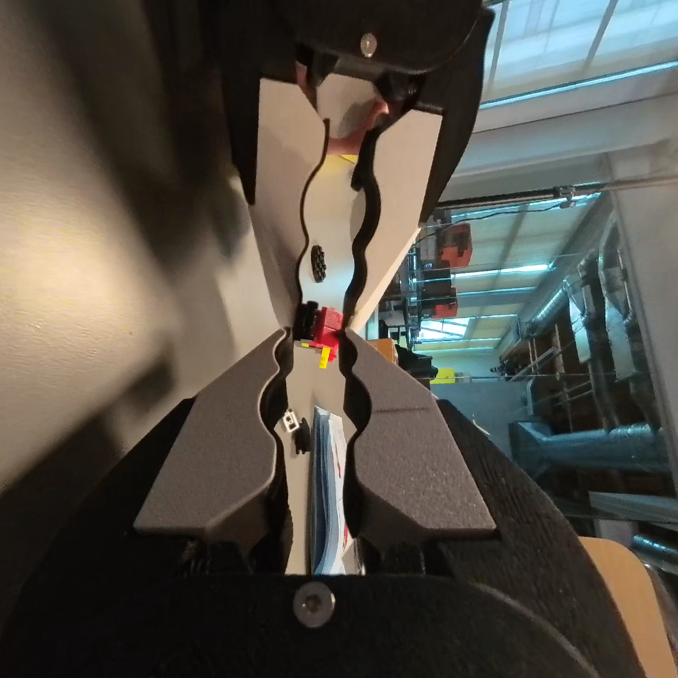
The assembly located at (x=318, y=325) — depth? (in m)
0.150 metres.
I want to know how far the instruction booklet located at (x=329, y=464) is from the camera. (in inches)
10.5 inches, roughly.
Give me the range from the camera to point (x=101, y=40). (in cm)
The depth is 10.2 centimetres.
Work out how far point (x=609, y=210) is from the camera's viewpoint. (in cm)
Somewhere near 386.7 centimetres.
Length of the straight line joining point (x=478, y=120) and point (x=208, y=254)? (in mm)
3763 millimetres or so.
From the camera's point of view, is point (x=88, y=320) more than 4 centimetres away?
Yes.
